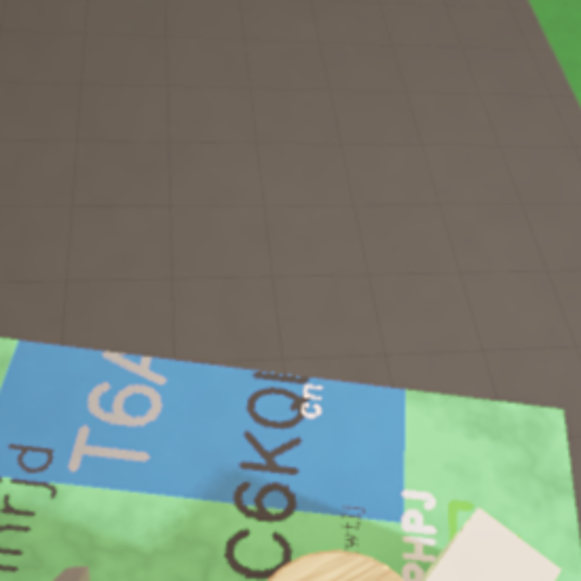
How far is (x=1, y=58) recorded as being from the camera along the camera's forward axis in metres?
0.42

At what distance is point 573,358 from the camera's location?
0.32 meters

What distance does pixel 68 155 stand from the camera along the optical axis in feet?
1.24

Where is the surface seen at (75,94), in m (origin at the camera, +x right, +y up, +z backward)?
(-0.118, 0.106, -0.408)

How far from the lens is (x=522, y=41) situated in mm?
486

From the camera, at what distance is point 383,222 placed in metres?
0.37

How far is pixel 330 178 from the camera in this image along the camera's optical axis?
0.39m

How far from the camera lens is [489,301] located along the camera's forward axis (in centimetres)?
34.1

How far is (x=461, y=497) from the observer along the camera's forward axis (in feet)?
0.90

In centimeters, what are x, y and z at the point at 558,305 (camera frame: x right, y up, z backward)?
(13.4, -0.8, -34.3)

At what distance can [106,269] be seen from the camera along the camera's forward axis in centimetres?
33.2
